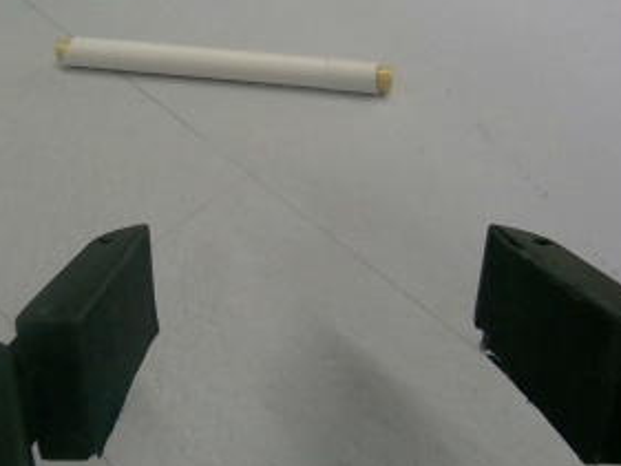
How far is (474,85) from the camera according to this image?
0.218 metres

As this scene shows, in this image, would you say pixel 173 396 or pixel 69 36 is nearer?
pixel 173 396

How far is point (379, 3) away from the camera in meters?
0.255

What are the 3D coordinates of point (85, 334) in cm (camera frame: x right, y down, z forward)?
(-3.1, 1.4, 6.4)

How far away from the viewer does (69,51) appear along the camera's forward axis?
199 mm

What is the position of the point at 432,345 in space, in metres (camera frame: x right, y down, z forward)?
(0.035, 0.033, 0.144)

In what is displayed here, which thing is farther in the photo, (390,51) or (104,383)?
(390,51)

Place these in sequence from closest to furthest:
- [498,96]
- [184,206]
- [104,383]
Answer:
1. [104,383]
2. [184,206]
3. [498,96]

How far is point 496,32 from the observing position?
0.806 feet

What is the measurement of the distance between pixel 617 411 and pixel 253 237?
0.112m

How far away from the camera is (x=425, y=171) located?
0.185 m

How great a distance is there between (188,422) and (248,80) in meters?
0.142

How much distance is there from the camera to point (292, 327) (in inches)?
5.62

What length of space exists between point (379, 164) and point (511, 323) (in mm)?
105

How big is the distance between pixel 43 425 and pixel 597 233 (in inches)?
6.98

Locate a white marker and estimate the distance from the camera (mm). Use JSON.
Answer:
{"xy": [222, 65], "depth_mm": 202}

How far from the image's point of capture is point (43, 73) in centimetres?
20.4

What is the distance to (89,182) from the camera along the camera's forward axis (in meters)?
0.169
